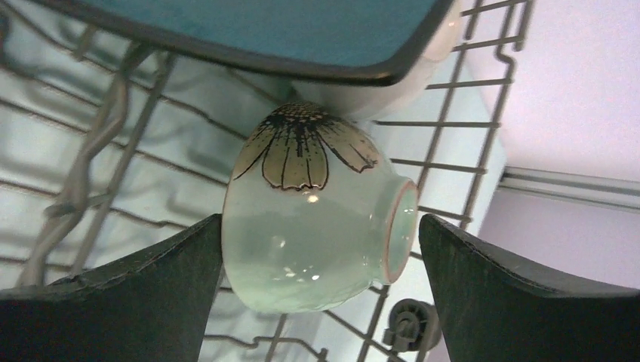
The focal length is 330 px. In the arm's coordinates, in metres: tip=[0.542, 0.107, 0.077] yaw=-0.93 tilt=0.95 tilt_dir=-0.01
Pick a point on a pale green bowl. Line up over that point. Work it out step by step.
Pale green bowl: pixel (321, 209)
Where the gripper would land: (321, 220)
Offset right in the picture ≈ -0.018 m
Offset up in the picture ≈ 0.014 m
Picture right, in the arm's axes = (cos(yaw), sin(yaw)) = (cos(-0.93), sin(-0.93)) = (0.598, -0.802)
Picture up, in the arm's axes = (-sin(yaw), cos(yaw)) = (0.802, 0.598)
Move = offset right × picture right + offset up × picture up = -0.018 × (0.598, -0.802) + 0.014 × (0.802, 0.598) = (0.000, 0.023) m
New position = tip + move = (0.542, 0.107) + (0.000, 0.023) = (0.542, 0.130) m
Length of the move = √(0.000² + 0.023²) = 0.023 m
Lined up before the move (within 0.02 m)? 0.023 ≥ 0.02, so no
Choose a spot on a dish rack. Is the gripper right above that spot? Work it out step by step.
Dish rack: pixel (107, 137)
Where the gripper would land: (321, 220)
Offset right in the picture ≈ -0.072 m
Offset up in the picture ≈ 0.039 m
Picture right, in the arm's axes = (cos(yaw), sin(yaw)) = (cos(-0.93), sin(-0.93)) = (0.598, -0.802)
Picture up, in the arm's axes = (-sin(yaw), cos(yaw)) = (0.802, 0.598)
Move = offset right × picture right + offset up × picture up = -0.072 × (0.598, -0.802) + 0.039 × (0.802, 0.598) = (-0.012, 0.081) m
New position = tip + move = (0.542, 0.107) + (-0.012, 0.081) = (0.530, 0.188) m
Length of the move = √((-0.012)² + 0.081²) = 0.082 m
Lined up (within 0.02 m)? 0.082 ≥ 0.02, so no
